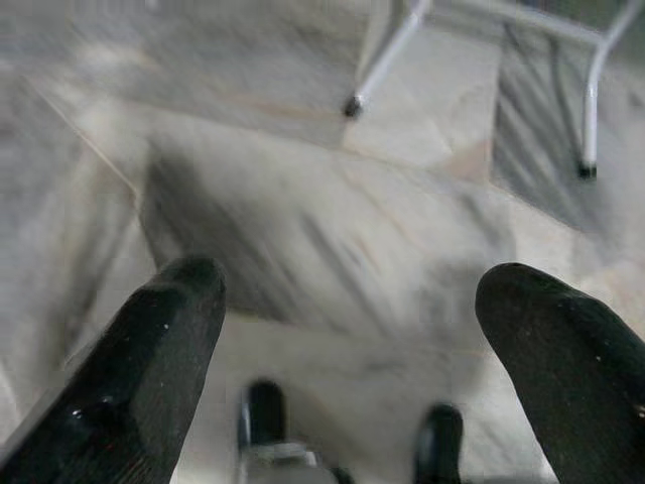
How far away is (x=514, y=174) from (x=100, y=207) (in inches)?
29.55

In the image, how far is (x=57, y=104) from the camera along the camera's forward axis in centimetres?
67.8

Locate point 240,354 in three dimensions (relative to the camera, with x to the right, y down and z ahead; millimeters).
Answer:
(-137, 174, 634)

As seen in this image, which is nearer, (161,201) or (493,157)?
(161,201)

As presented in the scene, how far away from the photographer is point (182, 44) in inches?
30.04

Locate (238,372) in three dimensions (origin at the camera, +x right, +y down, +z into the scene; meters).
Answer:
(-0.138, 0.200, 0.627)

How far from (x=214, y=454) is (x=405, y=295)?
1.263 ft

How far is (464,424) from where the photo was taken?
0.680m

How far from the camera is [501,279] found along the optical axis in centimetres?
9.3

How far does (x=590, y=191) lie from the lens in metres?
0.844

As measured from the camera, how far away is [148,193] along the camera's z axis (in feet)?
2.195

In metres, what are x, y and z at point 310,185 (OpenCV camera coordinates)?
(-0.032, -0.098, 0.717)

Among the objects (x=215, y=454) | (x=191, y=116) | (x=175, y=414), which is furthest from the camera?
(x=191, y=116)

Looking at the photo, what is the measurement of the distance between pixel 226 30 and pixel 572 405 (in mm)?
877

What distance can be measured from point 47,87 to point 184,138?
0.239 meters

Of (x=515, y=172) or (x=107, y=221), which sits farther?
(x=515, y=172)

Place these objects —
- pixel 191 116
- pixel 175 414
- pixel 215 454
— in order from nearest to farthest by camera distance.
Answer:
pixel 175 414 < pixel 215 454 < pixel 191 116

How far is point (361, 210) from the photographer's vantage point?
2.379ft

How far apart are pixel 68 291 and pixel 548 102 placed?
96.5 cm

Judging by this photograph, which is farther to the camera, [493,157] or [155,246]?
[493,157]

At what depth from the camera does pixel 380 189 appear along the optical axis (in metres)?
0.741

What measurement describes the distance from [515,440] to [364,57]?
0.743 meters

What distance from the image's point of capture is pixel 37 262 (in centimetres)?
61.9
